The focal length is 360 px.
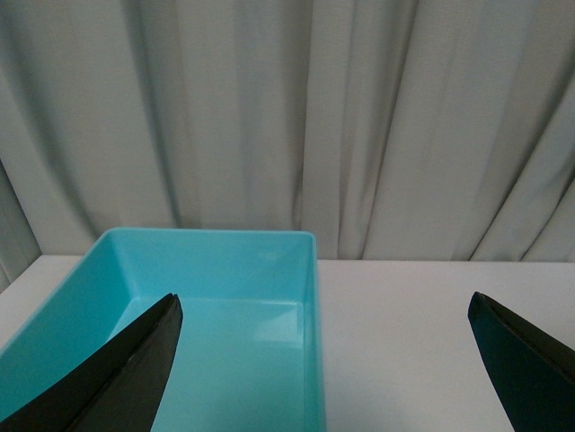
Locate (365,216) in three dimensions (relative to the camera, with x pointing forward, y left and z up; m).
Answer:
(0.493, -0.107, 0.007)

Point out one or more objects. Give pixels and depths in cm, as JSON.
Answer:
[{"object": "teal box", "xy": [311, 270], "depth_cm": 37.7}]

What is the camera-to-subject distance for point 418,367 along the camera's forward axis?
38.5 centimetres

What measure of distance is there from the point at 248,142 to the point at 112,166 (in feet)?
0.57

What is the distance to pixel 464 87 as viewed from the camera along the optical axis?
1.262 feet

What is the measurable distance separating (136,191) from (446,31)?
15.62 inches

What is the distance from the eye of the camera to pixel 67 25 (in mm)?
370

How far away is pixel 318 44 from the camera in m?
0.36

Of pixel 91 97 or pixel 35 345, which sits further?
pixel 91 97

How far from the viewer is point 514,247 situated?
0.53 meters

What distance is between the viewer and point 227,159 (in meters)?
0.43

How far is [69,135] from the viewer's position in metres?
0.44

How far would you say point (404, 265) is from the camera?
537 mm

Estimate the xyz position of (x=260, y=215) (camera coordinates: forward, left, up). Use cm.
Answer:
(48.9, 3.7, 0.8)

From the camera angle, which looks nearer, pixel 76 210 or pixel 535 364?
pixel 535 364

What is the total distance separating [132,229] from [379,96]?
1.055ft

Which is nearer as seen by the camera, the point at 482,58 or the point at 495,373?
the point at 495,373

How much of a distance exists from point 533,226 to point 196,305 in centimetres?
47.3
